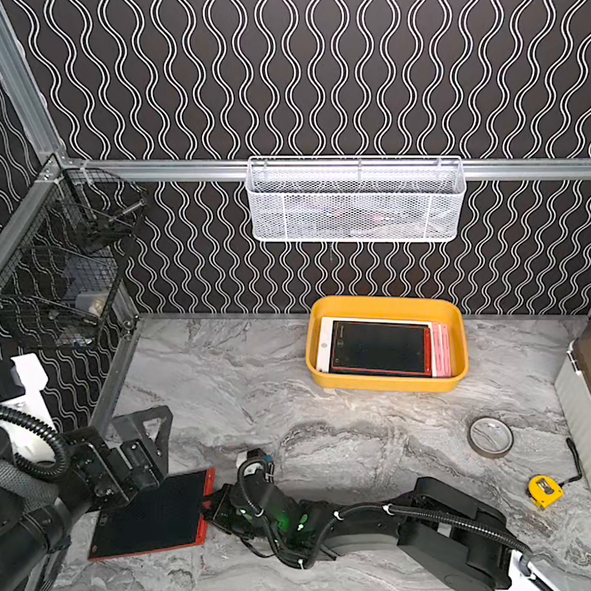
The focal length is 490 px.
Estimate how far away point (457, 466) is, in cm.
97.6
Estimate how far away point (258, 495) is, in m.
0.707
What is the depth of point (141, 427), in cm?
42.0
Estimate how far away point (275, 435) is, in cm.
101.9
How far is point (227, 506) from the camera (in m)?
0.715
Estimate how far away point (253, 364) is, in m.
1.139
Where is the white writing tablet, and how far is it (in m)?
(326, 325), 1.180 m
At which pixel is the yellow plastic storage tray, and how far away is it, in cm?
(450, 312), 115.2 cm
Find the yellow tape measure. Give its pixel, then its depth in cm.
(545, 493), 91.5 cm
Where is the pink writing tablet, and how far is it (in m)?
(442, 355), 1.125 m
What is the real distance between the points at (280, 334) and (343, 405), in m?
0.263
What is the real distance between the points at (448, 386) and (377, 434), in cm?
18.6
